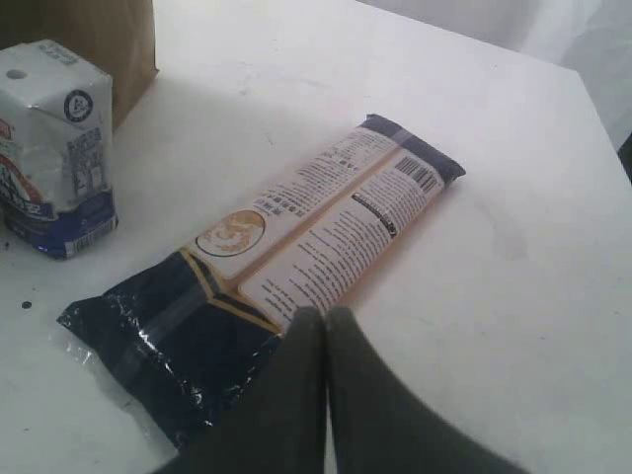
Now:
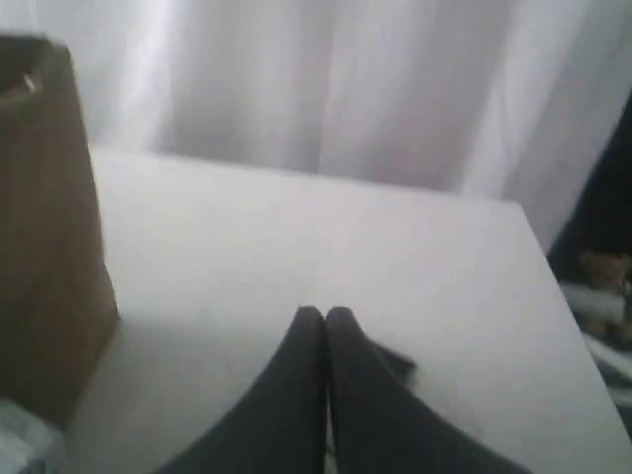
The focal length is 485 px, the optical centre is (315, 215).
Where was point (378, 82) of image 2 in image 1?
out of view
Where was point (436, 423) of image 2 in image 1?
on the gripper
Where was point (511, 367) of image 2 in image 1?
[556, 192]
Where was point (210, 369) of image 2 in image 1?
[249, 132]
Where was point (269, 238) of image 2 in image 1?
[315, 46]
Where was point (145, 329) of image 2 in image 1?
[183, 87]
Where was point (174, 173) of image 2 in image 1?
out of view
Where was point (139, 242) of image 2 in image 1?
[179, 20]
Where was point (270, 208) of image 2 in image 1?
[317, 23]
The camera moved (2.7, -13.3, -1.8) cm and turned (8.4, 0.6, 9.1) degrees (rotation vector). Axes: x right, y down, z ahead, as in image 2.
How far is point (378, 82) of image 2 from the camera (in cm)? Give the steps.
Same point in image 1: out of view, so can't triangulate
Estimated depth ≈ 73.0 cm
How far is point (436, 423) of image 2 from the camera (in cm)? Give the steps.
Same point in image 1: it moves with the camera, so can't triangulate
Estimated depth ≈ 7.1 cm
